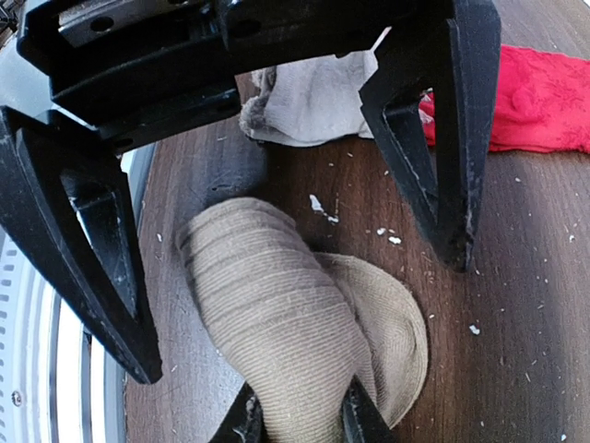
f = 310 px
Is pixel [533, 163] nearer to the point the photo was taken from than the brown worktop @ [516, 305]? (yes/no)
no
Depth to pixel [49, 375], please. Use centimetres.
approximately 12.3 cm
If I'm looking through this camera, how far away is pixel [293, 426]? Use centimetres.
approximately 6.1 cm
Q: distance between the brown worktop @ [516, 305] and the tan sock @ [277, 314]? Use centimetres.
approximately 10.2 cm
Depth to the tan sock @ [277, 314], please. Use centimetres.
approximately 7.1 cm
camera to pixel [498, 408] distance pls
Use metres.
approximately 0.091 m
